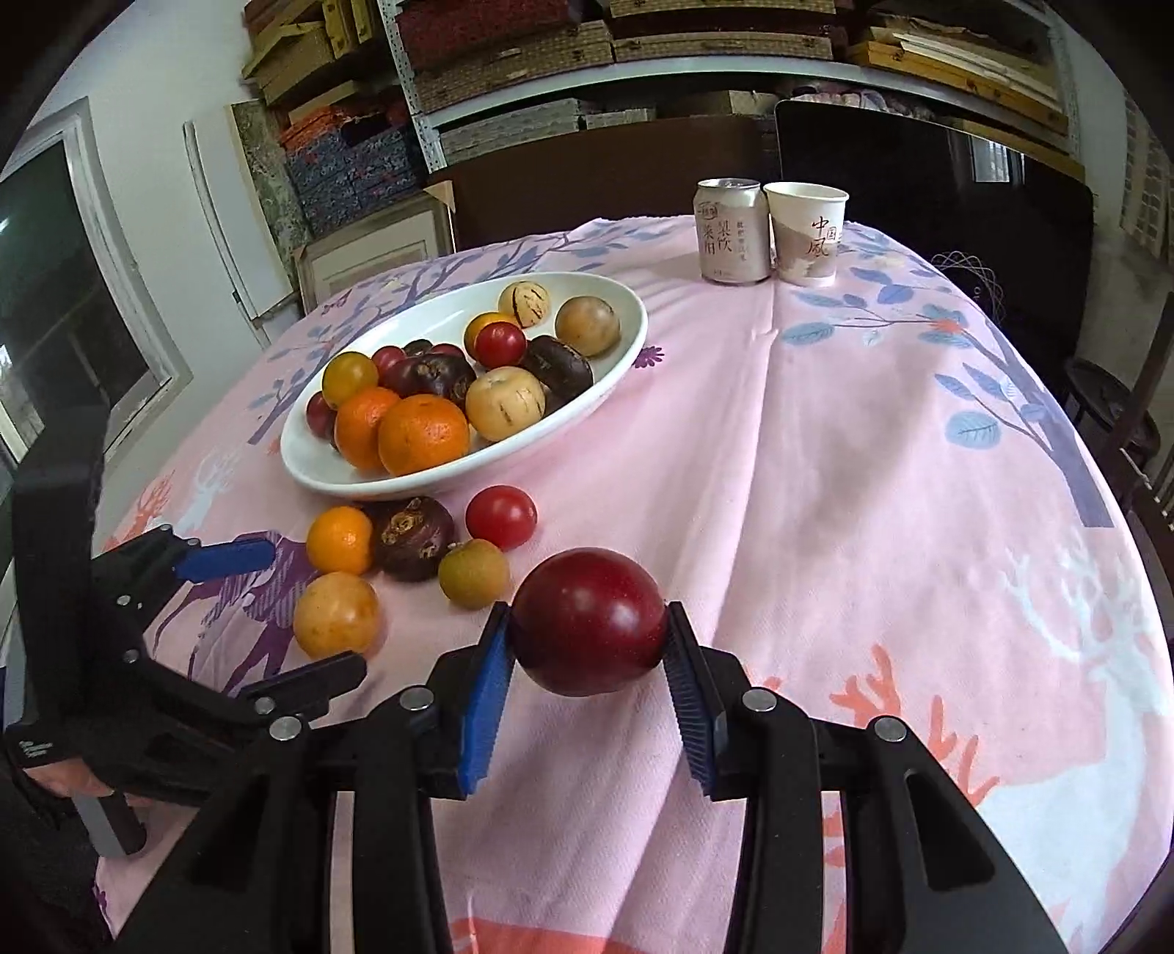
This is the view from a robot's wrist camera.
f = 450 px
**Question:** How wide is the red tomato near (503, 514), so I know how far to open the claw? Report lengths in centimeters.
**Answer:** about 2.9 centimeters

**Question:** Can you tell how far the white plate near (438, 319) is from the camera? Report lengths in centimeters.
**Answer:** about 35.9 centimeters

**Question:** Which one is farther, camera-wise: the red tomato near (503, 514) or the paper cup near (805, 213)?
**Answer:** the paper cup

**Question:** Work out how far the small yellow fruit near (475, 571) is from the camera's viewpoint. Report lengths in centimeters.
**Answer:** about 17.0 centimeters

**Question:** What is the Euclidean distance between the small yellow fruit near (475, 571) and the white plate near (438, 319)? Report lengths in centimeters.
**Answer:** about 27.9 centimeters

